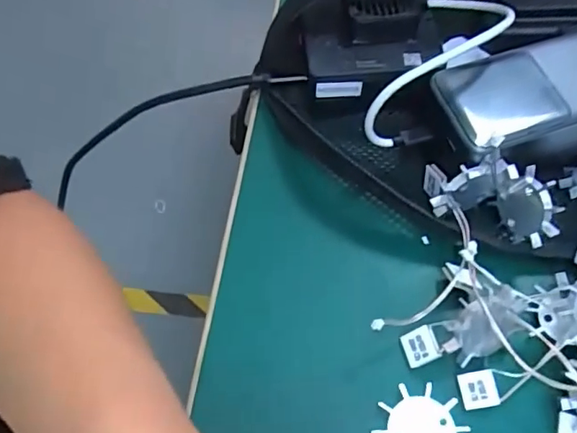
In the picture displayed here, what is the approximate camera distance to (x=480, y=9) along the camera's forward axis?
308 millimetres

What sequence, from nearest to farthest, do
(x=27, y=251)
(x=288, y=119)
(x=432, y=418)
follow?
1. (x=432, y=418)
2. (x=27, y=251)
3. (x=288, y=119)

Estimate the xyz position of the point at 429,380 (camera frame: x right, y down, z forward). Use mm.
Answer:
(64, 75, 247)

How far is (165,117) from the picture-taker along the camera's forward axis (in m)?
0.364

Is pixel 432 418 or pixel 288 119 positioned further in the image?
pixel 288 119

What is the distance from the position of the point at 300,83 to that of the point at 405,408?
189 millimetres

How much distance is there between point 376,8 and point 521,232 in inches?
5.87

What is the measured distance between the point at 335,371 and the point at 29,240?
163 mm

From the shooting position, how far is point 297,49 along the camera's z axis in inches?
13.69

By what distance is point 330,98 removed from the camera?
1.022 feet

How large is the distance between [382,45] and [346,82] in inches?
1.35

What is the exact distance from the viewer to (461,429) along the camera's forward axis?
23.6 centimetres

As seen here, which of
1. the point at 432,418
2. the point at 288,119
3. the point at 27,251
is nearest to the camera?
the point at 432,418

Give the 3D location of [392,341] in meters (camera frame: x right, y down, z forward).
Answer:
(0.050, 0.060, 0.261)

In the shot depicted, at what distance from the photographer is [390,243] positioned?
0.291m

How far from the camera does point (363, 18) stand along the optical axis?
301mm

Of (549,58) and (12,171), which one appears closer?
(549,58)

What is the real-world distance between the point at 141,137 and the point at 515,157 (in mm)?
249

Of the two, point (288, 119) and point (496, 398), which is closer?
point (496, 398)

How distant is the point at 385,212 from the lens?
29.4cm

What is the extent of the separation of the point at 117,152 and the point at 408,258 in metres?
0.236

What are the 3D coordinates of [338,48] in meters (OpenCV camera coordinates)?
(0.028, -0.094, 0.309)

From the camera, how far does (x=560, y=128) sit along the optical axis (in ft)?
0.884
